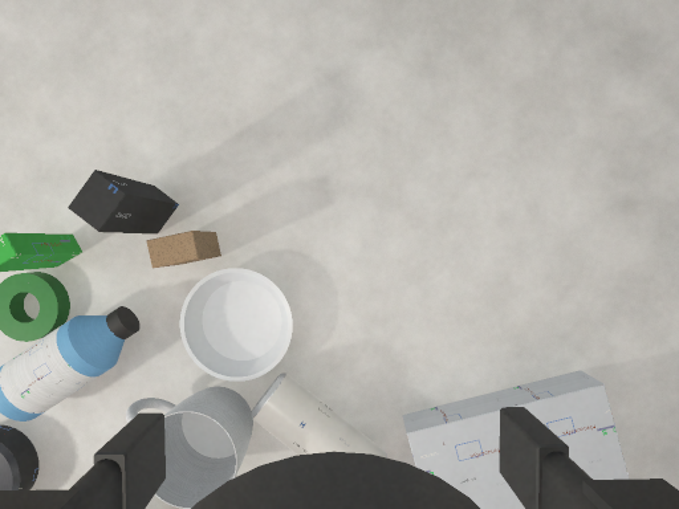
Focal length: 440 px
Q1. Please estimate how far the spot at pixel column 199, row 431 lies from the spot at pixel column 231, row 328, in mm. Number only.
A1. 114

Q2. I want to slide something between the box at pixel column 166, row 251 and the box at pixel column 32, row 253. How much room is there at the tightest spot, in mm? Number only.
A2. 101

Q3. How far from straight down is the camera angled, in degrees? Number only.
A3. 3

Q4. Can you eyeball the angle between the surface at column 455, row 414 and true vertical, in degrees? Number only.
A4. 1

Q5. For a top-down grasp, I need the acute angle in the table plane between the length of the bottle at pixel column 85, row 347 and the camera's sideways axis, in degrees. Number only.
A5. 33

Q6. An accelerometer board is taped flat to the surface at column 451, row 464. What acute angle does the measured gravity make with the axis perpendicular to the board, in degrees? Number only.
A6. 0

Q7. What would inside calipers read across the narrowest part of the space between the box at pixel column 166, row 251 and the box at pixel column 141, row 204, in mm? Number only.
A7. 20

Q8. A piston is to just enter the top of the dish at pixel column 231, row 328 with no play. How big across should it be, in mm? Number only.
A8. 104

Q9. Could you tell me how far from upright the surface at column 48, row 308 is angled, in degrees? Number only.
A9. 90

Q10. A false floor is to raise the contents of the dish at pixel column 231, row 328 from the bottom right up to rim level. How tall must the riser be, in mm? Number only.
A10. 22

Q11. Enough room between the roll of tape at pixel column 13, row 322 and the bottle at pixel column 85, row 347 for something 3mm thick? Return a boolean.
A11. true

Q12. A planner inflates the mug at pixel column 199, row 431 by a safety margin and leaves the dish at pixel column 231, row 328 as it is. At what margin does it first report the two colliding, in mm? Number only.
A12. 14

